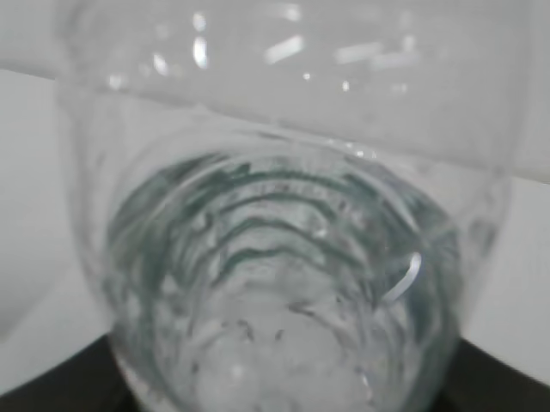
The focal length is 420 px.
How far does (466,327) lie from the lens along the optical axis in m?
0.312

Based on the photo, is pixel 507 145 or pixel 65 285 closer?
pixel 65 285

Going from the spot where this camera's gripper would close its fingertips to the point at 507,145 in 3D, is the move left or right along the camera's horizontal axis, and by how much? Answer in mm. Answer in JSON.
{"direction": "right", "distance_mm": 244}

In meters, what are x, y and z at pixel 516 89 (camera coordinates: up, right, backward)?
(0.098, 0.231, -0.411)

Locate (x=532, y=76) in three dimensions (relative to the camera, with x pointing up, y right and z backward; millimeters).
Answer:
(108, 242, -403)

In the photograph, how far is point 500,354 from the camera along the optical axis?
0.296 meters

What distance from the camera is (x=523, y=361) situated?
292 mm

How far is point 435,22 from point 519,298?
9.57 inches

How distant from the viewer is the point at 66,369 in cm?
7.1

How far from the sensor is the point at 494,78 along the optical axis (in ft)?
1.327

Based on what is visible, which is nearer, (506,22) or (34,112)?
(506,22)

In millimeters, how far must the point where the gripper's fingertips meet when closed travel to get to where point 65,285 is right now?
258

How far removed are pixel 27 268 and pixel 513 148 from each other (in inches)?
18.57

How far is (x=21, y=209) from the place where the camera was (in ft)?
1.259

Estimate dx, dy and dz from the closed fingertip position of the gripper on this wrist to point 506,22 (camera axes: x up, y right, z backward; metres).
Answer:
(0.174, 0.204, -0.255)

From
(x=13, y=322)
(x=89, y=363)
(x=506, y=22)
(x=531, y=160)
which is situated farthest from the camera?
(x=531, y=160)

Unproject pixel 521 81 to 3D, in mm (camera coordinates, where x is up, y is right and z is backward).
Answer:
(105, 233, -406)

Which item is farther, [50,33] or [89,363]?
[50,33]

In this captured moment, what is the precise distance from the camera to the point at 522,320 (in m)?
0.321

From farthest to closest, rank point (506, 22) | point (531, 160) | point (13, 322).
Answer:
point (531, 160) > point (506, 22) > point (13, 322)

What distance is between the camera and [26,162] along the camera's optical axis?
1.448 feet

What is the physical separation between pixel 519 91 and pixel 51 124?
512 millimetres

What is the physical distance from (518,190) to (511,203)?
0.029 metres

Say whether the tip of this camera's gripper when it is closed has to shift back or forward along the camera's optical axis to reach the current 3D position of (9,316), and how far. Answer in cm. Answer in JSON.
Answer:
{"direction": "forward", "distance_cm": 17.4}

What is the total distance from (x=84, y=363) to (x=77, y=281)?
28.1cm

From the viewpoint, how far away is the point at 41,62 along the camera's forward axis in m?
0.555
